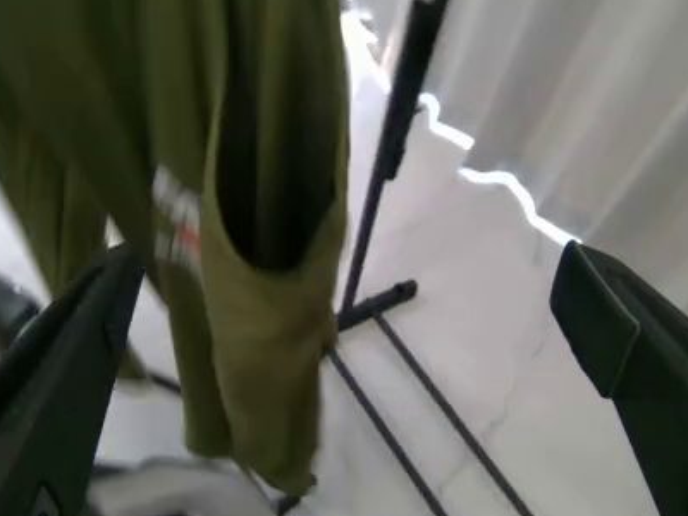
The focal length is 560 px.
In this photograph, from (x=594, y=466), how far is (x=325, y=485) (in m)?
0.549

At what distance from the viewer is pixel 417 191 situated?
1540 mm

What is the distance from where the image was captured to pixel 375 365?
3.942 ft

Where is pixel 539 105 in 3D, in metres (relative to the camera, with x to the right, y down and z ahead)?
(0.479, -0.375, 1.409)

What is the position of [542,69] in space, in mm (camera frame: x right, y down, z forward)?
(465, -442, 1344)

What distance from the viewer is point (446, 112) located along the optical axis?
168.5 centimetres

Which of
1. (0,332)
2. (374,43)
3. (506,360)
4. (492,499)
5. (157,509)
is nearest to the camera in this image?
(0,332)

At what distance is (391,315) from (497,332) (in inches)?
9.79

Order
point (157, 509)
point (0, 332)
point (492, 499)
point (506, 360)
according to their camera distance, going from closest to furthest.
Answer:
point (0, 332) → point (157, 509) → point (492, 499) → point (506, 360)

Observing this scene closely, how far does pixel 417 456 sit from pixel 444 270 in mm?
475

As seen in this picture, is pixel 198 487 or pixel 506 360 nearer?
pixel 198 487

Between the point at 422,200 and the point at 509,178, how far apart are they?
0.263m

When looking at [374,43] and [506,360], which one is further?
[374,43]

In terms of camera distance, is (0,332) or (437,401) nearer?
(0,332)

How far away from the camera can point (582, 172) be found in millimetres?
1368

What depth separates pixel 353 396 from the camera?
1150 mm

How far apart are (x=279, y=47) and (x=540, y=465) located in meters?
1.110

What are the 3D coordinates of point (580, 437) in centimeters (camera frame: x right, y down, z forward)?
(49.0, 37.4, 117.1)

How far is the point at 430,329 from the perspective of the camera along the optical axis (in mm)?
1279

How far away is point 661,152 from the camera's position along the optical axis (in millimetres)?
1161

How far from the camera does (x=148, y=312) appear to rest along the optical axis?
1.197 metres

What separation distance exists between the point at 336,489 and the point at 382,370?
272 mm

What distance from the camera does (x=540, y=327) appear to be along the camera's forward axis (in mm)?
1324
